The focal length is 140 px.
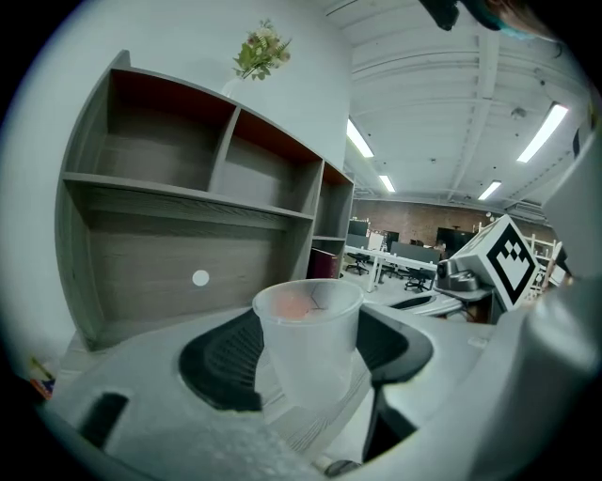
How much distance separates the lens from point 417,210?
425.9 centimetres

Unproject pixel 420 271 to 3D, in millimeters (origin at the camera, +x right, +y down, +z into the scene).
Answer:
(2765, 741, 2748)

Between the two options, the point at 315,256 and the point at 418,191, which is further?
the point at 418,191

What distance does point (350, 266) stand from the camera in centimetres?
407.8

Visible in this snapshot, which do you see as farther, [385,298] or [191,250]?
[385,298]

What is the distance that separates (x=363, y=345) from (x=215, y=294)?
470 millimetres

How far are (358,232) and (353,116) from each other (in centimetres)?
214.1

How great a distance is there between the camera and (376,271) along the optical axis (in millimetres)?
3409

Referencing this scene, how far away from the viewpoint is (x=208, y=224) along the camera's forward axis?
35.1cm

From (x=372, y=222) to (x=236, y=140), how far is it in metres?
5.763

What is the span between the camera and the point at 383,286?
3.023m

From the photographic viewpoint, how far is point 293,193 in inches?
21.47

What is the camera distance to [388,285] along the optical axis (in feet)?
10.254

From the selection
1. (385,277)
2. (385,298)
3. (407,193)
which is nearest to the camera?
(385,298)

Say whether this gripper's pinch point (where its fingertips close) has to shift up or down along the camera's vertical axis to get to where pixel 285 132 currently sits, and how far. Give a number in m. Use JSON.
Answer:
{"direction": "up", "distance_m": 0.345}

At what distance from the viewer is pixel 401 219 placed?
4.635 metres

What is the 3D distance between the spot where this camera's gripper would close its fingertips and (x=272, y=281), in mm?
483

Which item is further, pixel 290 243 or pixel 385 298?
pixel 385 298

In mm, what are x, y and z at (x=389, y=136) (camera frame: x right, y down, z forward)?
(1602, -1918, 2049)

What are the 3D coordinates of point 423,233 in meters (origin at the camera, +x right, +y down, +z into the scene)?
(4.208, -0.220, 4.102)

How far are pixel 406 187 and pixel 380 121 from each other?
3049 millimetres

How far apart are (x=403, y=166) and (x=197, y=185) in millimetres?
4120

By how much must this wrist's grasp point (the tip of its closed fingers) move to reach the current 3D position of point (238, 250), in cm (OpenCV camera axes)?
(-21.8, -1.9, 32.4)

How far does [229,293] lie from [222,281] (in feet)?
0.177

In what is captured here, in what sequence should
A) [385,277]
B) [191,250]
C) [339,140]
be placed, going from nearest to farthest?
[191,250]
[339,140]
[385,277]

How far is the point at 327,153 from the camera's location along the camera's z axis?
2.180 feet

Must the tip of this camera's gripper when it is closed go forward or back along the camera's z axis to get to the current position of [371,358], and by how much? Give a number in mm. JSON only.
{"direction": "back", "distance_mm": 50}
